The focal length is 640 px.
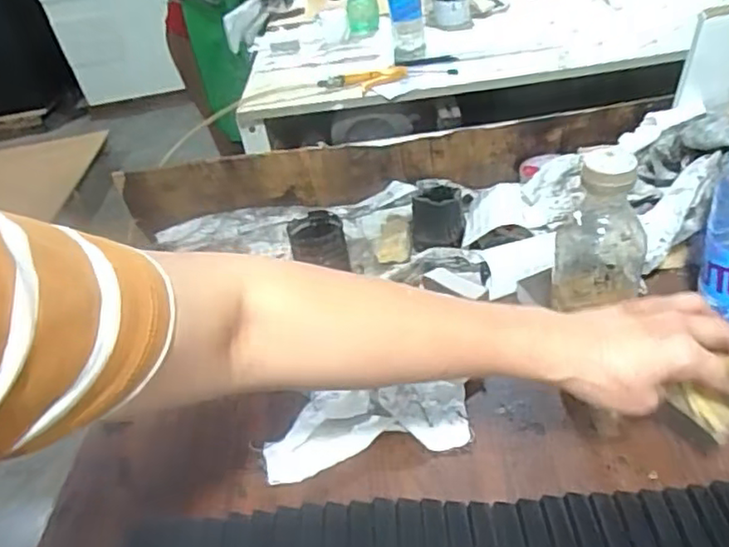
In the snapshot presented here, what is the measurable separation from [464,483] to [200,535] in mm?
207

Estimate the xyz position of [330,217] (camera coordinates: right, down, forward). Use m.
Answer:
(-0.041, -0.068, 0.775)

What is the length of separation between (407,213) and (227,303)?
0.527m

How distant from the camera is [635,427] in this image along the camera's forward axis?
0.521 meters

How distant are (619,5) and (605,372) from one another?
1.262 meters

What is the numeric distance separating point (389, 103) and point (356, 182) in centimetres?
39.5

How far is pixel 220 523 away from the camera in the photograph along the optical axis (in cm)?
47.7

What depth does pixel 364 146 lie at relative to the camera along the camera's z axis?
85.2cm

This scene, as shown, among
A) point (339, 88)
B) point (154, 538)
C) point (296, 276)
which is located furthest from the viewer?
point (339, 88)

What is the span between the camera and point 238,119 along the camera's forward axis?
125.2 centimetres

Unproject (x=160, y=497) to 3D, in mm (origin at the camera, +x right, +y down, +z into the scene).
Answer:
(-169, 187, 544)

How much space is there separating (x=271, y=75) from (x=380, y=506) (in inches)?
44.74

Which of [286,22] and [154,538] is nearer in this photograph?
[154,538]

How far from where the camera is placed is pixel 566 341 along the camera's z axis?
40.5cm

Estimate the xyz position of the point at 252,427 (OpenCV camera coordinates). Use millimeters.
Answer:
(-100, 140, 584)

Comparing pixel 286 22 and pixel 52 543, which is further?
pixel 286 22

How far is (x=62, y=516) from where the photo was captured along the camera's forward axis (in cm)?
54.7

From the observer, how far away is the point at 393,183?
84.5 centimetres

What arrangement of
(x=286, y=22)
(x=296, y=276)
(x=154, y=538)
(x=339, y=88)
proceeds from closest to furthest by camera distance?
(x=296, y=276)
(x=154, y=538)
(x=339, y=88)
(x=286, y=22)

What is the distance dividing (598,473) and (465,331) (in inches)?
8.10

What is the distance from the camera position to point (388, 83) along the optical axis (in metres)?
1.224

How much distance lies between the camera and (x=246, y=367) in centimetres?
36.3

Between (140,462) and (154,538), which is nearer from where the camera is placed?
(154,538)
